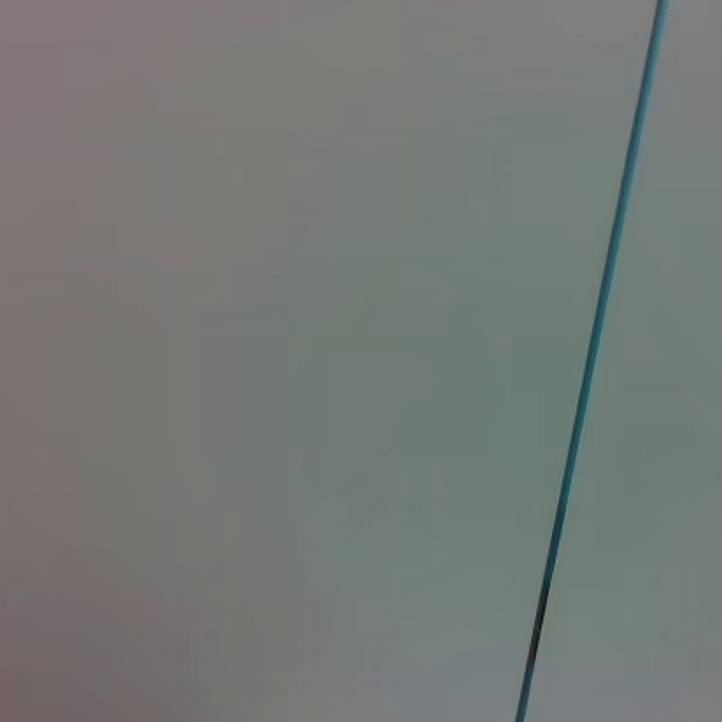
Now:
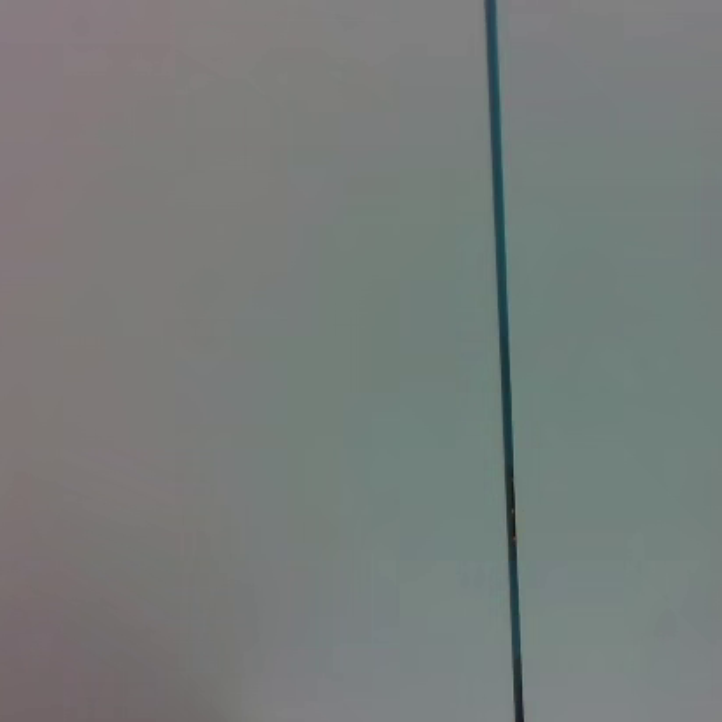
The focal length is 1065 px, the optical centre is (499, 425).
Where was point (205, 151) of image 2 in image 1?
[360, 246]
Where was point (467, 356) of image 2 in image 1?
[536, 467]
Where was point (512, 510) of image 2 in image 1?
[542, 619]
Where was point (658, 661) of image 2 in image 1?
out of view
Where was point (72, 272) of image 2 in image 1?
[215, 321]
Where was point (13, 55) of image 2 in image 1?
[223, 133]
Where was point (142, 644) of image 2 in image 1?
[167, 674]
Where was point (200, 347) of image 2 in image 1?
[305, 409]
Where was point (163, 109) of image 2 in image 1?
[335, 204]
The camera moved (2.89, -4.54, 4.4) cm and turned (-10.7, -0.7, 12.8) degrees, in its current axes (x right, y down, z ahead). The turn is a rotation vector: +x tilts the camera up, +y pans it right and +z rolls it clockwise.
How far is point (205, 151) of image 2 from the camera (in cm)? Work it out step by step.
Same point in image 1: (360, 246)
Lens distortion: small
Without the rotation = (360, 246) rotated by (10.7, 0.7, -12.8) degrees = (306, 71)
Disparity in x = 306 − 205 = 101 px
Pixels from centre = 306 − 499 = -193 px
Depth = (focal length × move right − pixels from centre × move ahead) ÷ disparity = (1065 × 2.89 − (-193) × 4.4) ÷ 101 = (3077.85 − (-849.2)) ÷ 101 = 3927.05 ÷ 101 = 38.9 cm
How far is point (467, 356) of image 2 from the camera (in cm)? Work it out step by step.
Same point in image 1: (536, 467)
Lens distortion: small
Without the rotation = (536, 467) rotated by (10.7, 0.7, -12.8) degrees = (536, 258)
Disparity in y = 258 − 356 = -98 px
Pixels from centre = 258 − 425 = -167 px
Depth = (focal length × move down − pixels from centre × move ahead) ÷ disparity = (1065 × (-4.54) − (-167) × 4.4) ÷ (-98) = (-4835.1 − (-734.8)) ÷ (-98) = -4100.3 ÷ (-98) = 41.8 cm
